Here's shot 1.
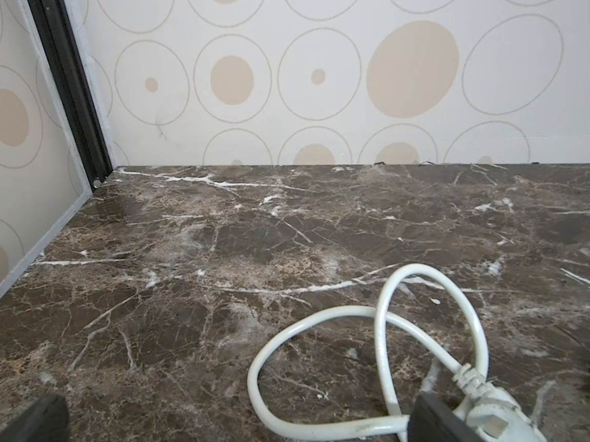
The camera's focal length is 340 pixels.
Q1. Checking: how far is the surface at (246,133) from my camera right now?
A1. 48cm.

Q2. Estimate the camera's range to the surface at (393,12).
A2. 42cm.

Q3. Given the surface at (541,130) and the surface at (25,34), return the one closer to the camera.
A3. The surface at (25,34).

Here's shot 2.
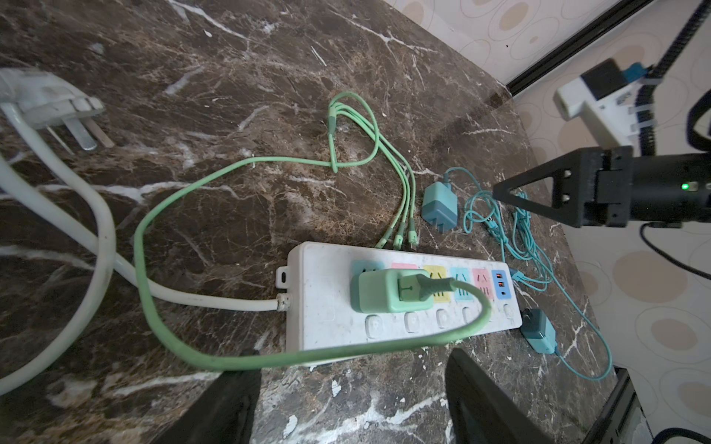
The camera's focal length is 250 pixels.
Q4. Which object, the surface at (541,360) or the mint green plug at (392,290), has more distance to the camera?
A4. The surface at (541,360).

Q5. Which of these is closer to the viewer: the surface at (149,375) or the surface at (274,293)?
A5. The surface at (149,375).

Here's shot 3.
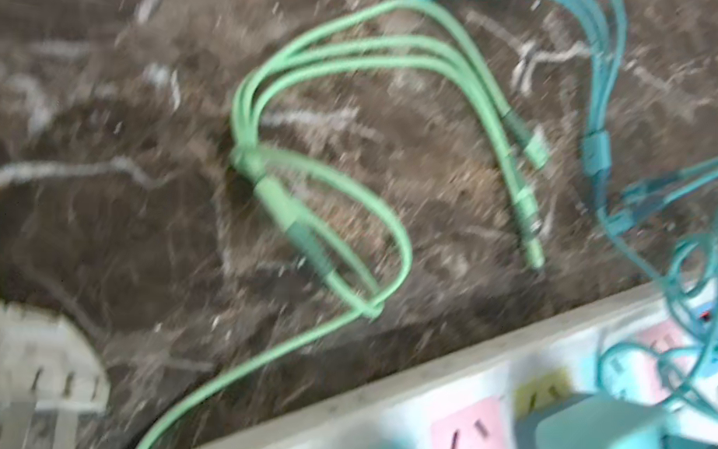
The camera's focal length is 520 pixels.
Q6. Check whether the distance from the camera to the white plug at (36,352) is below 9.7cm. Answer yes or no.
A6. No.

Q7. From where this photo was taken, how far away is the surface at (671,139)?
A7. 34cm.

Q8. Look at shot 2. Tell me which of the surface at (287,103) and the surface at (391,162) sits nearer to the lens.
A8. The surface at (287,103).

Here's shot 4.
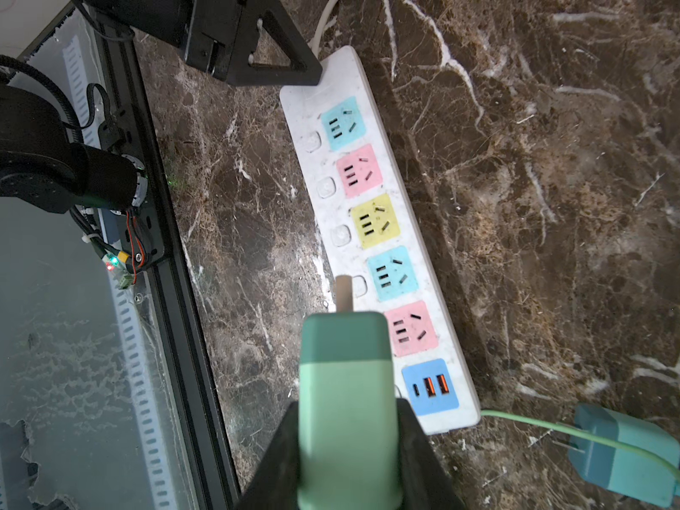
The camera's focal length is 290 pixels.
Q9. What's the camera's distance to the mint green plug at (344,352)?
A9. 8cm.

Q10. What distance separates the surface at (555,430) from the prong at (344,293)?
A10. 22cm.

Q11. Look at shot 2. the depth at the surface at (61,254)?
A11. 13cm.

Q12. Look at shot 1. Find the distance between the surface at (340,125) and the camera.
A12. 48cm.

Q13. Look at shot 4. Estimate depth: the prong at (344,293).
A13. 10cm.

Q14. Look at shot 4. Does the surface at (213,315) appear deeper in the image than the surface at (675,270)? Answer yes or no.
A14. Yes.

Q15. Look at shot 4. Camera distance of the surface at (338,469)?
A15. 7cm.

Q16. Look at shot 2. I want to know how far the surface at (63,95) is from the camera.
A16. 13cm.

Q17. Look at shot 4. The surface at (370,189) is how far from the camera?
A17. 23cm.

